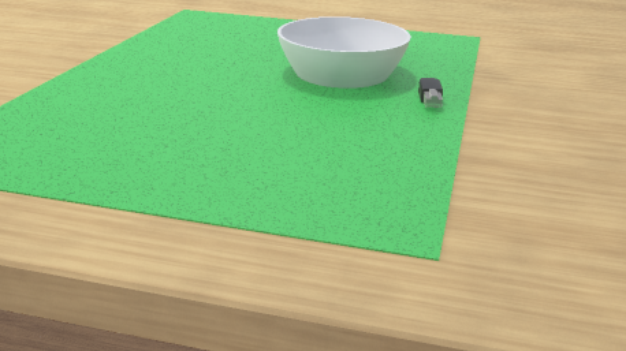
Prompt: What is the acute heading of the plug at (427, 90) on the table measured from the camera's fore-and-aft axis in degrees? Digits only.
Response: 2

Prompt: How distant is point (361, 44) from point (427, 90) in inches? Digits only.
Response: 4.4

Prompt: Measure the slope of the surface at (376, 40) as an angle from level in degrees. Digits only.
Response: 65

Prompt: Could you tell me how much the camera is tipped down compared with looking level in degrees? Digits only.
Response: 26

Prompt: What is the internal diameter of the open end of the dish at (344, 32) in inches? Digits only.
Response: 3.9

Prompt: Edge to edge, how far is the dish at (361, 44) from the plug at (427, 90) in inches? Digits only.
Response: 0.9

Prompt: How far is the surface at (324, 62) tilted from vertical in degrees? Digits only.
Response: 21

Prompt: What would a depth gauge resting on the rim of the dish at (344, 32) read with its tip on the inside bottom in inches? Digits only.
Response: 1.2

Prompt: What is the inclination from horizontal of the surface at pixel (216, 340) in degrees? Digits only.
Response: 90

